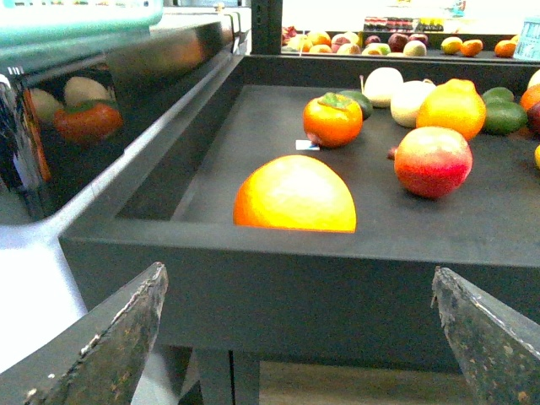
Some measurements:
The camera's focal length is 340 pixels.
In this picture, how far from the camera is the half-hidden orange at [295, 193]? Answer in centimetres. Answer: 22.9 centimetres
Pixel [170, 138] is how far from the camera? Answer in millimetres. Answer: 335 millimetres
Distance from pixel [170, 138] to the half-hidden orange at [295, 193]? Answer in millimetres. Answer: 168 millimetres
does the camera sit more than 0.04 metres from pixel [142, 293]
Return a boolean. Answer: true
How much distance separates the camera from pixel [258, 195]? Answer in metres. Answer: 0.236 metres
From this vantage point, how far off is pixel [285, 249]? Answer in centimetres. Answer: 18.3 centimetres
